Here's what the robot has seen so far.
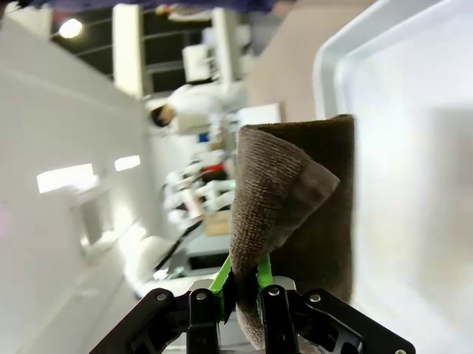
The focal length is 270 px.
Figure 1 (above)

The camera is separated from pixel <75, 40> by 14.0 feet.
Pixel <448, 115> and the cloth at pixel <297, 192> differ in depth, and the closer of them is the cloth at pixel <297, 192>.
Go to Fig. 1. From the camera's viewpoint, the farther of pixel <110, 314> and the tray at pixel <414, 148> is pixel <110, 314>.
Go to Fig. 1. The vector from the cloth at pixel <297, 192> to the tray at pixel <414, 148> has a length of 0.5 feet.
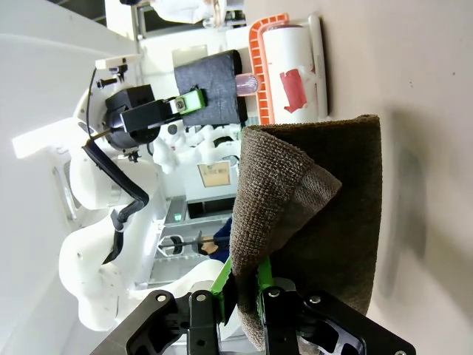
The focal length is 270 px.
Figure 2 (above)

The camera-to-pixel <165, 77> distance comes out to 17.3 feet.
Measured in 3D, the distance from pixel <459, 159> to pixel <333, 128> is 0.2 feet.
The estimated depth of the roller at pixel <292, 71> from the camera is 0.8 feet.
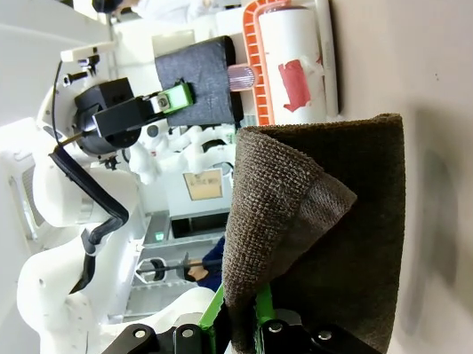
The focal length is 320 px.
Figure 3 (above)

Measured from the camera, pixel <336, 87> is 0.9 feet away.
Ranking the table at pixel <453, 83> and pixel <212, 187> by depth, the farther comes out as pixel <212, 187>.
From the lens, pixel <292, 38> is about 0.8 feet away.
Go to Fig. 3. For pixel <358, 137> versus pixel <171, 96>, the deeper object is pixel <171, 96>.
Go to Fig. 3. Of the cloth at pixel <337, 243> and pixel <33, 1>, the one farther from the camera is pixel <33, 1>.
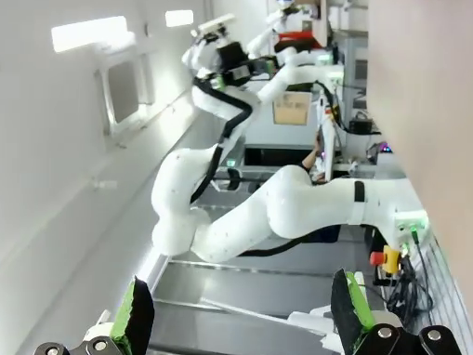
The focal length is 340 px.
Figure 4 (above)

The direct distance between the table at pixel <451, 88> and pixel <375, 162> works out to 6.9 feet.
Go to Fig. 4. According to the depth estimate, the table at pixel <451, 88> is 1.2 feet from the camera.
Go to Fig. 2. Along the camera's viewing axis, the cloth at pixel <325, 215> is 0.4 feet out.
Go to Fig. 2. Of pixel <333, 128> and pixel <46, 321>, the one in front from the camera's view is pixel <333, 128>.
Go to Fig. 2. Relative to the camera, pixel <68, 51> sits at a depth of 8.0 feet.
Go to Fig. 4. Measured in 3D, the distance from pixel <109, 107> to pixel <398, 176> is 7.7 feet.
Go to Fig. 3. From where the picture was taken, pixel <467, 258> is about 0.4 feet away.
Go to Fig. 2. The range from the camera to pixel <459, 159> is 0.3 feet.
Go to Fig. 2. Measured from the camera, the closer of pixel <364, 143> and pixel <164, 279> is pixel <364, 143>.
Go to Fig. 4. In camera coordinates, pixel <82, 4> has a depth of 7.2 feet.
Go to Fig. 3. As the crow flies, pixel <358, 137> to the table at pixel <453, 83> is 0.2 feet.
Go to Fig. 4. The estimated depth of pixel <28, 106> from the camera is 5.9 feet.
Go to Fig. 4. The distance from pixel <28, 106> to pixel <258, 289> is 8.8 feet.
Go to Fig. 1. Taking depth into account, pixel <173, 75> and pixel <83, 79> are 9.7 feet apart.
